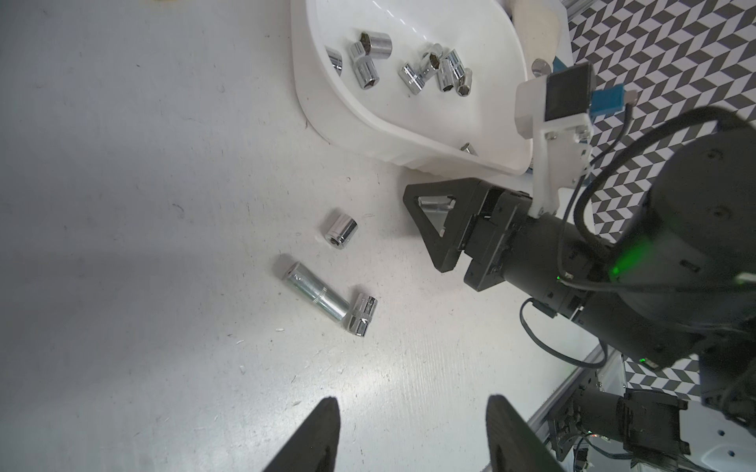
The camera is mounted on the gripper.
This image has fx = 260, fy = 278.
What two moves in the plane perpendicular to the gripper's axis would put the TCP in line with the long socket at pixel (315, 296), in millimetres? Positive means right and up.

-58, -29

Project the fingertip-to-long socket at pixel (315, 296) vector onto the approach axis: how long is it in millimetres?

95

